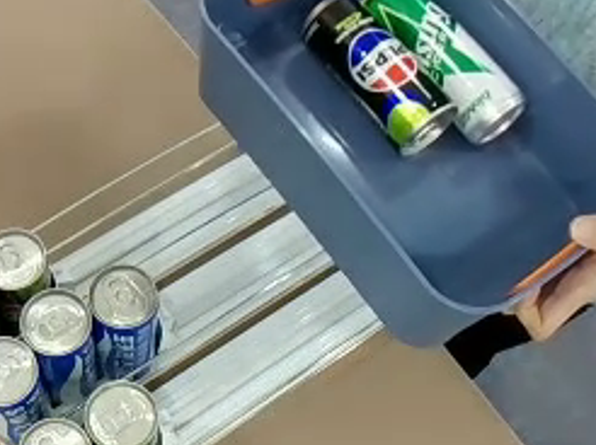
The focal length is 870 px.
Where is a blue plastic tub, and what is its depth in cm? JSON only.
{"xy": [451, 233], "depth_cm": 61.9}
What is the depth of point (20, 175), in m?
0.80
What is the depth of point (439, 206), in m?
0.62
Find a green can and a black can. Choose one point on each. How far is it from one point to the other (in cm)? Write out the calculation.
Green can: pixel (488, 102), depth ~ 59.5 cm
Black can: pixel (369, 59), depth ~ 59.7 cm
Difference in the image plane ~ 9.0 cm
Depth difference = 59.7 - 59.5 = 0.2 cm
Straight-line distance = sqrt(difference in the image plane**2 + depth difference**2) = sqrt(9.0**2 + 0.2**2) = 9.0 cm
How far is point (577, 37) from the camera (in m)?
0.65
